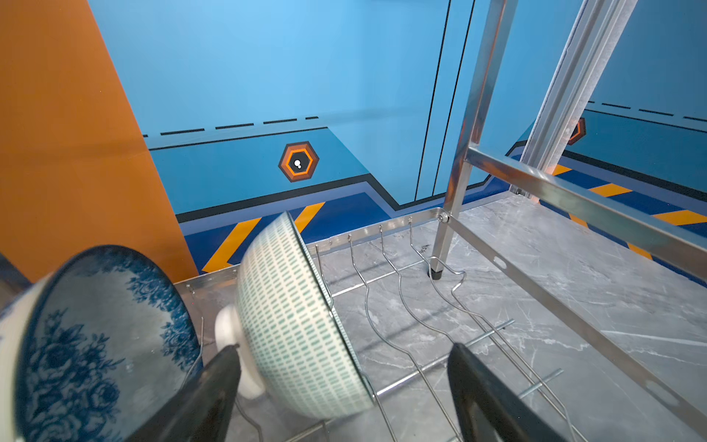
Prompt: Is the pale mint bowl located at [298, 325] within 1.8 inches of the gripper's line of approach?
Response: Yep.

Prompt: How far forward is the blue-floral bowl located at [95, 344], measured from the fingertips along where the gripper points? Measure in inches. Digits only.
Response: 1.3

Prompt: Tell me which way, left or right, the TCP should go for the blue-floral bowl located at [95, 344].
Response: left

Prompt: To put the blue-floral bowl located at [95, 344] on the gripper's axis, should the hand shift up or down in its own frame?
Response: down

